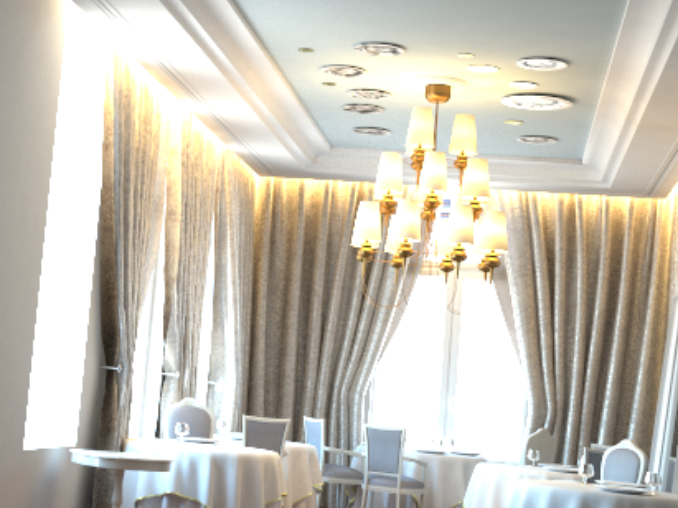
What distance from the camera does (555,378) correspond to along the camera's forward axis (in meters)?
18.0

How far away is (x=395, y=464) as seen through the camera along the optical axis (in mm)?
15834

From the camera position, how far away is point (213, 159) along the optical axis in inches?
639

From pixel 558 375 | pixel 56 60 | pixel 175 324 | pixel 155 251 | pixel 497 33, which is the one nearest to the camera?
pixel 56 60

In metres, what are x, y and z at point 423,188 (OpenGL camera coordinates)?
(0.73, 0.58, -13.01)

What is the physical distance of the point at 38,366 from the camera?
12234mm

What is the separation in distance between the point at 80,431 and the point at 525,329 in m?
7.30

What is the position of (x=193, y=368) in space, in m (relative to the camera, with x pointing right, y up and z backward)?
(-1.52, -1.20, -15.28)

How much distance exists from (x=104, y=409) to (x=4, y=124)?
11.7ft

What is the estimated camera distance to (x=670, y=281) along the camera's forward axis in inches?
691

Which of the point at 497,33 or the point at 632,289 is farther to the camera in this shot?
the point at 632,289

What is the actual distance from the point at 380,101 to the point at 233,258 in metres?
3.22

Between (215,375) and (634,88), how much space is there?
265 inches

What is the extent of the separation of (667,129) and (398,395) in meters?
12.0

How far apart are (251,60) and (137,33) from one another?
5.88ft

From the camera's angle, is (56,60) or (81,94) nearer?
(56,60)

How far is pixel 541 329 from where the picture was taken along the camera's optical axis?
18.1 meters

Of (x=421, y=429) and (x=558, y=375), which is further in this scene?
(x=421, y=429)

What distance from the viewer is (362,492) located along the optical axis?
16755mm

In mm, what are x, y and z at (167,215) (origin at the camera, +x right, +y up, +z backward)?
(-1726, 388, -14652)

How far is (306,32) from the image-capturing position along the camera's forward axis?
39.6ft

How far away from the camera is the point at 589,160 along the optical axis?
55.9 feet

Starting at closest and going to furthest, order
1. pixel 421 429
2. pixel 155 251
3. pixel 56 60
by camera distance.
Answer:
pixel 56 60 → pixel 155 251 → pixel 421 429
